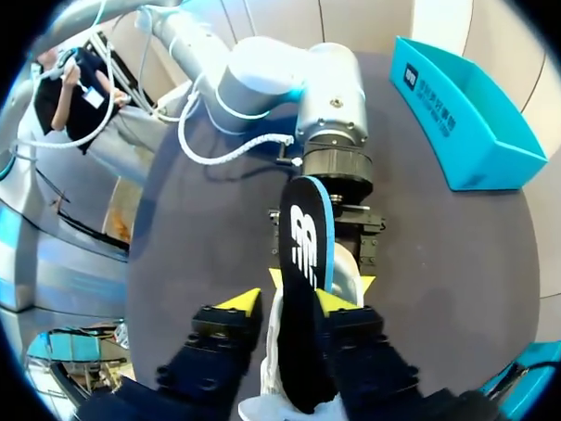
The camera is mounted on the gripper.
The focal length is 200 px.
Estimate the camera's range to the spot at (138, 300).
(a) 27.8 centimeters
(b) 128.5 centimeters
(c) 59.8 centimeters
(a)
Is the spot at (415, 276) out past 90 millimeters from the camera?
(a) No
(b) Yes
(b)
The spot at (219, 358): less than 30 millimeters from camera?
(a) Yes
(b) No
(b)
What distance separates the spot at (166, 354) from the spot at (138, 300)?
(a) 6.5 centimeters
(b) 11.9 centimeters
(b)
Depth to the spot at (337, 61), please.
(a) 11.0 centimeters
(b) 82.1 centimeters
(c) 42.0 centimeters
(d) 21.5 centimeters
(d)
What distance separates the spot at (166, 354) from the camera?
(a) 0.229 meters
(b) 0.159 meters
(a)
